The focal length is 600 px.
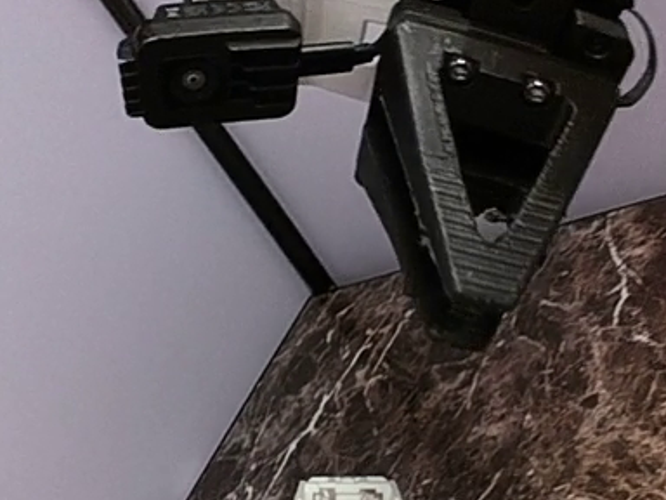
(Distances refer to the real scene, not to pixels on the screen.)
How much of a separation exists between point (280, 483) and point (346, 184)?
456 millimetres

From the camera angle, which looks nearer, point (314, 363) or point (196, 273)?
point (314, 363)

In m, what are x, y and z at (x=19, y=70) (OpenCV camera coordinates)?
(-0.401, -0.241, 0.676)

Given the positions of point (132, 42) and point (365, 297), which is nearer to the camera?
point (132, 42)

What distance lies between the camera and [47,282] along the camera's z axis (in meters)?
0.638

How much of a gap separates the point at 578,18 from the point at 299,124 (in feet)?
2.396

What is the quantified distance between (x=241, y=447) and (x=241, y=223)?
14.22 inches

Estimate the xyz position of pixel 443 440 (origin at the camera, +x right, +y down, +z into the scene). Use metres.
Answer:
(0.099, 0.169, 0.507)

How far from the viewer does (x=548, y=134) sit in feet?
0.486

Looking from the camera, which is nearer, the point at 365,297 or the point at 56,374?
the point at 56,374

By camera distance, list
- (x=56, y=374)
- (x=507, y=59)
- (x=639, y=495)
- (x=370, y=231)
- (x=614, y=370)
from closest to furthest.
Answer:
(x=507, y=59) < (x=639, y=495) < (x=614, y=370) < (x=56, y=374) < (x=370, y=231)

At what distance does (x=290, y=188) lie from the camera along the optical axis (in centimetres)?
92.9

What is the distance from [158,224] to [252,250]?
174mm

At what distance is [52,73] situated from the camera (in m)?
0.713

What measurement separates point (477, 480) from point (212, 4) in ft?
1.345

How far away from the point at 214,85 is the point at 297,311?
80.4 cm

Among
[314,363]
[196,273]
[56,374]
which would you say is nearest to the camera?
[56,374]

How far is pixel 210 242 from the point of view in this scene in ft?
2.808

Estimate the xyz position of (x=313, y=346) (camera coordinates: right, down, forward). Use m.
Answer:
(-0.027, 0.129, 0.794)

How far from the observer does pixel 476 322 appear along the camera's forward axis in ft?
0.412

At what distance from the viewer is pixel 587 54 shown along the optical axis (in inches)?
5.74

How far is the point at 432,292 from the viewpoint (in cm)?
12.9

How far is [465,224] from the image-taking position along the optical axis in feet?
0.406
